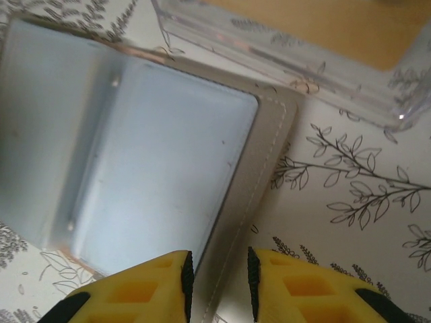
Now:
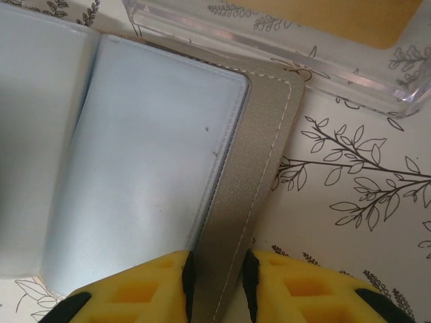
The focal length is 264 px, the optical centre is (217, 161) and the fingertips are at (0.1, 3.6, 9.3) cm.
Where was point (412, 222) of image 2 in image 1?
[399, 224]
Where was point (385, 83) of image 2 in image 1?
[384, 100]
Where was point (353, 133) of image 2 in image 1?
[353, 142]
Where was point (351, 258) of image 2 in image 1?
[343, 252]
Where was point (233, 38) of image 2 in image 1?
[251, 51]
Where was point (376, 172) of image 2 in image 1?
[370, 178]
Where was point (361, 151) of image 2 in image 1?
[358, 159]
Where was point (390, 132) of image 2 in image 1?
[385, 143]
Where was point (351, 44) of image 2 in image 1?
[356, 64]
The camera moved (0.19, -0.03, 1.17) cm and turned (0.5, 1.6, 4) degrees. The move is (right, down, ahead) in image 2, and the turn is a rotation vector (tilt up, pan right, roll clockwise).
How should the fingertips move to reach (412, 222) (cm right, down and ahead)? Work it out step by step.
Same point in image 1: (399, 224)
Lens distortion: small
Without the rotation = (399, 224) rotated by (-0.5, -1.6, -4) degrees = (393, 213)
Parallax in x = 393 − 412 = -19 px
Pixels from centre = 393 − 217 = 176 px
Depth = (focal length × move right − pixels from centre × move ahead) ÷ parallax = (264 × 0.19 − 176 × 1.17) ÷ (-19) = (50.16 − 205.92) ÷ (-19) = -155.76 ÷ (-19) = 8.2 cm
Right of the camera = (x − centre x) × depth ÷ focal length = (412 − 217) × 8.2 ÷ 264 = 6.1 cm
Down from the camera = (y − centre y) × depth ÷ focal length = (222 − 161) × 8.2 ÷ 264 = 1.9 cm
Offset = (right, down, depth) − fingertips = (6.1, 1.9, 8.2) − (0.1, 3.6, 9.3) = (6.0, -1.7, -1.1) cm
Between the fingers? no
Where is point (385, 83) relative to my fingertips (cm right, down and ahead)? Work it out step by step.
Same point in image 1: (384, 100)
Lens distortion: small
Without the rotation = (384, 100) rotated by (-0.5, -1.6, -4) degrees = (369, 92)
Parallax in x = 369 − 385 = -16 px
Pixels from centre = 369 − 217 = 152 px
Depth = (focal length × move right − pixels from centre × move ahead) ÷ parallax = (264 × 0.19 − 152 × 1.17) ÷ (-16) = (50.16 − 177.84) ÷ (-16) = -127.68 ÷ (-16) = 8.0 cm
Right of the camera = (x − centre x) × depth ÷ focal length = (385 − 217) × 8.0 ÷ 264 = 5.1 cm
Down from the camera = (y − centre y) × depth ÷ focal length = (83 − 161) × 8.0 ÷ 264 = -2.4 cm
Offset = (right, down, depth) − fingertips = (5.1, -2.4, 8.0) − (0.1, 3.6, 9.3) = (5.0, -6.0, -1.3) cm
Between the fingers? no
